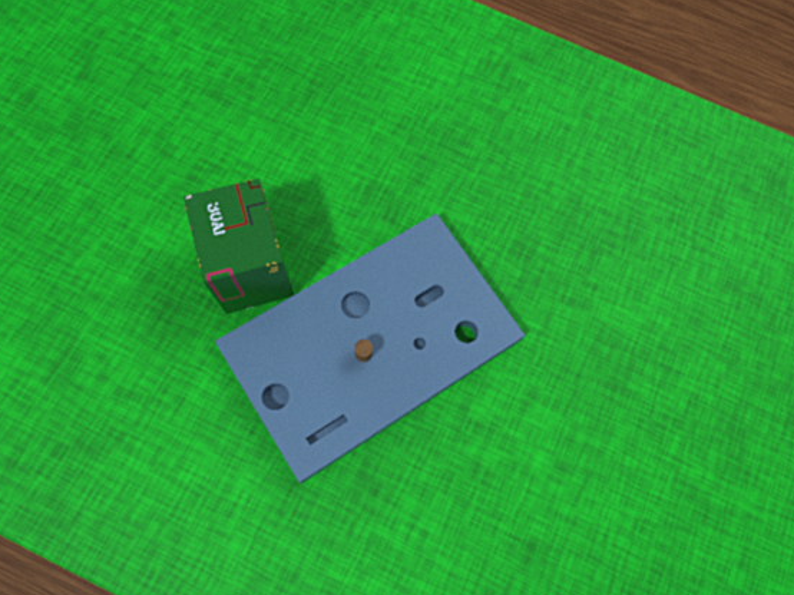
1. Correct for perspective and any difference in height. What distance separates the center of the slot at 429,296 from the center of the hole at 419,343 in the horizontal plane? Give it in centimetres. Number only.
3.7
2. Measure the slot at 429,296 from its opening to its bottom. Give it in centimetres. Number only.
1.2
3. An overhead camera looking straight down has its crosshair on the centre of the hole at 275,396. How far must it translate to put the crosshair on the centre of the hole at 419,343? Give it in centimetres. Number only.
10.6
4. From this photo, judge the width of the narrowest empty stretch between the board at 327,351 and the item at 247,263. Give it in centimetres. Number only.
0.4
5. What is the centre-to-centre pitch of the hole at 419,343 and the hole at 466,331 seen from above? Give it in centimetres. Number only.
3.5
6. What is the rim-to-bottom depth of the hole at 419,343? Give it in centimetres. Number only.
0.7
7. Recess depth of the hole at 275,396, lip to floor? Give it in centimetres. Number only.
1.1
